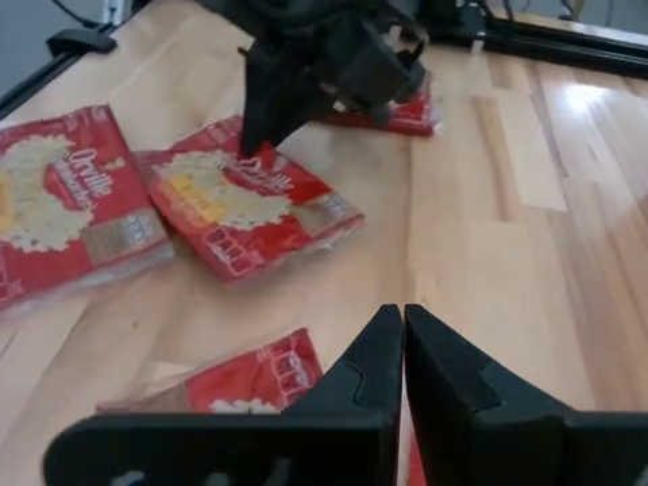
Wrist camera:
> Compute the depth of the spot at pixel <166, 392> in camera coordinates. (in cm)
23 centimetres
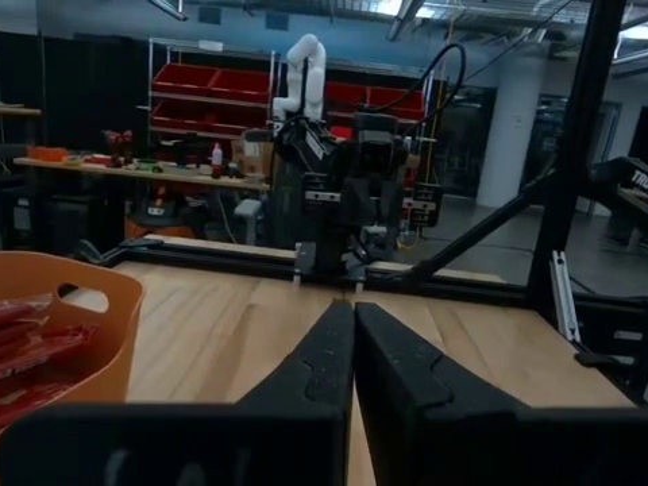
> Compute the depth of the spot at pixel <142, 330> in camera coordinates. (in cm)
54 centimetres
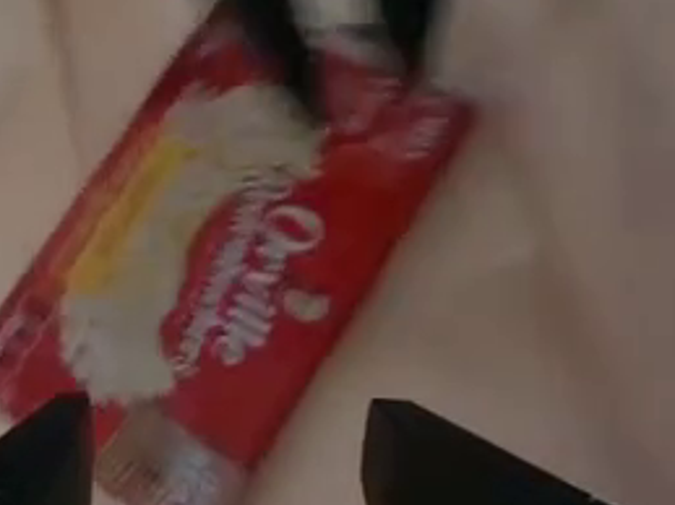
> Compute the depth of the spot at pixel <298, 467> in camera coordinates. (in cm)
25 centimetres
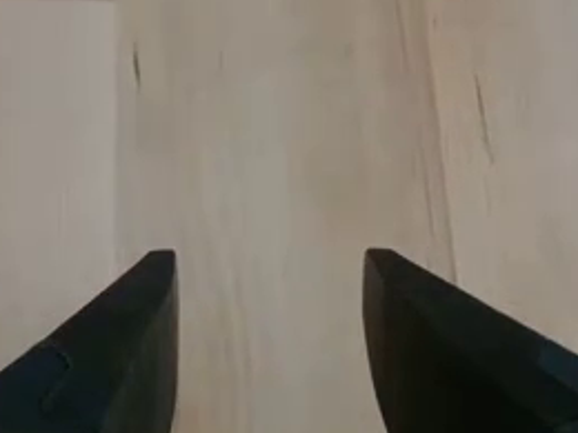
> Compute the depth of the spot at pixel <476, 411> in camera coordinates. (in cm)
7 centimetres
